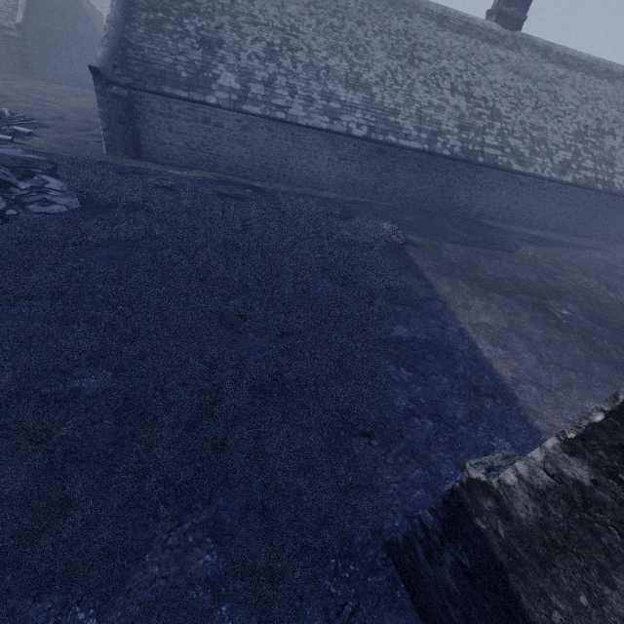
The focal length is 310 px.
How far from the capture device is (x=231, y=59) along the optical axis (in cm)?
1403

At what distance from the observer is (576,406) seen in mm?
7246

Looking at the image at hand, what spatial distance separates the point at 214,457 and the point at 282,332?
124 inches

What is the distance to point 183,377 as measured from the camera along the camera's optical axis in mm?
5371

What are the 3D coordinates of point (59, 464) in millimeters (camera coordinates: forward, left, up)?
(4203, 3395, -2056)

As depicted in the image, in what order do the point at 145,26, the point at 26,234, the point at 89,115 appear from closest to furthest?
the point at 26,234 → the point at 145,26 → the point at 89,115

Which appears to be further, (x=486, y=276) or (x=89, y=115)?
(x=89, y=115)

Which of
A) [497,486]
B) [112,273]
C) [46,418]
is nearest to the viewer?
[497,486]

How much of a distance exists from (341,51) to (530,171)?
11.8 metres

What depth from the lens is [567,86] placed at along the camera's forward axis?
18.9 m

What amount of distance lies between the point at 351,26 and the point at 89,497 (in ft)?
69.1

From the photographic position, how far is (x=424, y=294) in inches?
391

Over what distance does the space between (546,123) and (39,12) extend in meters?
37.5

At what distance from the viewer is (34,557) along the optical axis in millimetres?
3225

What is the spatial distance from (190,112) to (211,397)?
14.1m

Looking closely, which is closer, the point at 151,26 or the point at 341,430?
the point at 341,430

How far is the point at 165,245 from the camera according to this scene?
877 centimetres

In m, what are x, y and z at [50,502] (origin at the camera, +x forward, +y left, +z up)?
(3.61, 3.03, -2.21)

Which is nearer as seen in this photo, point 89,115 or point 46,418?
point 46,418

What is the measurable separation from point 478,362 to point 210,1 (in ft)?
61.8

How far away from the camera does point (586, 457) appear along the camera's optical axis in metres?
2.04

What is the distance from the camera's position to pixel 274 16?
14812 millimetres

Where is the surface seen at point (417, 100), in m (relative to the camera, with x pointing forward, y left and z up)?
(15.99, -5.42, 10.82)
